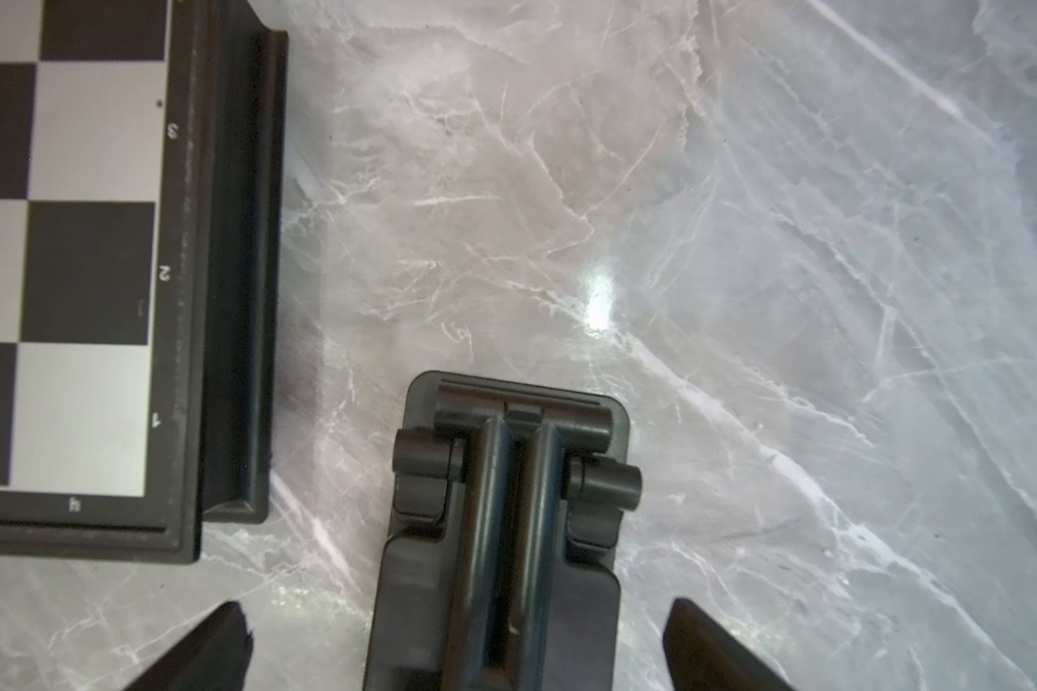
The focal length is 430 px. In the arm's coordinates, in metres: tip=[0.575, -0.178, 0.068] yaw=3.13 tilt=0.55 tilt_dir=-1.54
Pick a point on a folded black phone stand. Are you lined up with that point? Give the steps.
Folded black phone stand: pixel (497, 568)
Where the gripper would land: (460, 592)
Gap right in the image ~ 0.010 m
Gap up in the image ~ 0.005 m
Image right, in the arm's axes = (cos(yaw), sin(yaw)) = (cos(3.13), sin(3.13)) = (-1.000, 0.012)
Image up, in the arm's axes = (-sin(yaw), cos(yaw)) = (-0.012, -1.000)
Move = gap right * image right + gap up * image up = 0.010 * (-1.000, 0.012) + 0.005 * (-0.012, -1.000) = (-0.010, -0.005) m
Goal = tip + move = (0.575, -0.178) + (-0.010, -0.005) = (0.565, -0.183) m
Distance to move = sqrt((-0.010)**2 + (-0.005)**2) = 0.011 m
Lined up (within 0.02 m)? 0.011 < 0.02, so yes
